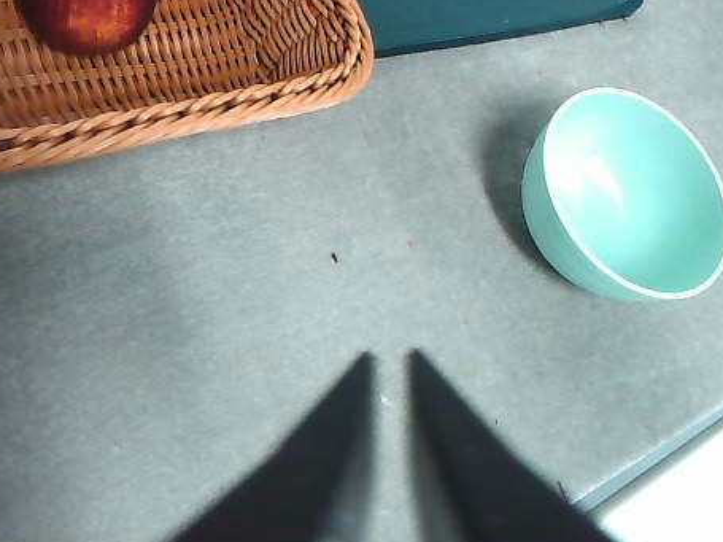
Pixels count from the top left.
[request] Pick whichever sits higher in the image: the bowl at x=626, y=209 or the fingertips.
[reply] the bowl at x=626, y=209
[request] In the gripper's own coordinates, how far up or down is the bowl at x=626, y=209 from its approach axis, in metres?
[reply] down: 0.091 m
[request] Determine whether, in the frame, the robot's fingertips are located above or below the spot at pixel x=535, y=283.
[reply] below
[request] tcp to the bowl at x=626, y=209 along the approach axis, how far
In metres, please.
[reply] 0.310 m
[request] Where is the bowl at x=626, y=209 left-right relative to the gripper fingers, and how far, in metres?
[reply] right: 0.143 m
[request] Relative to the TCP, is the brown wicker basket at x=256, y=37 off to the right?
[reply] no
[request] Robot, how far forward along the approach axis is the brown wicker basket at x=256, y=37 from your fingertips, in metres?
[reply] 0.271 m
